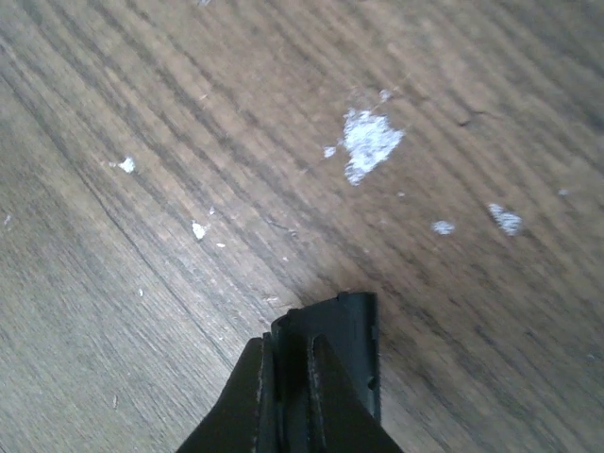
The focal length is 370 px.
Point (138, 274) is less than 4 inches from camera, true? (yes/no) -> no
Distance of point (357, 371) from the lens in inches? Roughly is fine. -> roughly 4 inches
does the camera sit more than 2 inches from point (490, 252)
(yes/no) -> yes
